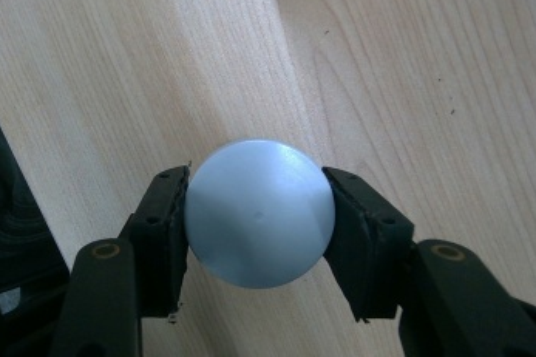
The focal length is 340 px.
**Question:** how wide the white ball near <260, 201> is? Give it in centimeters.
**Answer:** Around 3.8 cm, I'd say.

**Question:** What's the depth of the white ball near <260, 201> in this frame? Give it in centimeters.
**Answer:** 8.4 cm.

